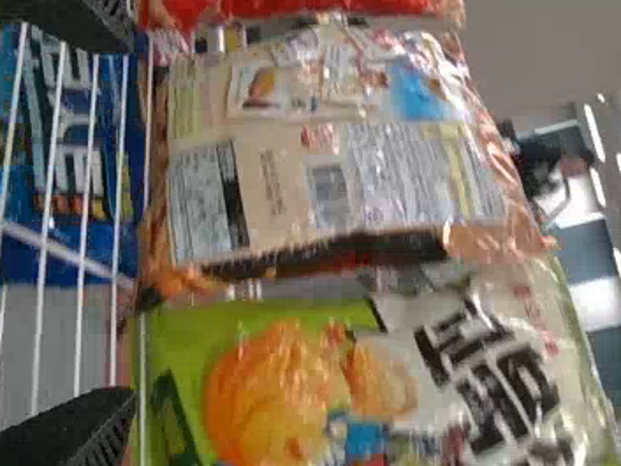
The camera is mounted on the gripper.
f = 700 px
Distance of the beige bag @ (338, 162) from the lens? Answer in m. 0.339 m
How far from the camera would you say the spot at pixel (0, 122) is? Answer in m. 0.416 m
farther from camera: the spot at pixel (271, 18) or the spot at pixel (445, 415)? the spot at pixel (271, 18)
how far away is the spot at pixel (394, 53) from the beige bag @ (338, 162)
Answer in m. 0.083 m
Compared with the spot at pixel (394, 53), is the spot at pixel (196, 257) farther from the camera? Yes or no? no
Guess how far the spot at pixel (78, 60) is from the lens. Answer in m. 0.430 m
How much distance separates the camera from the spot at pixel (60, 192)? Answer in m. 0.408 m
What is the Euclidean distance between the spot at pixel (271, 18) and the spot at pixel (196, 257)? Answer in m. 0.179 m
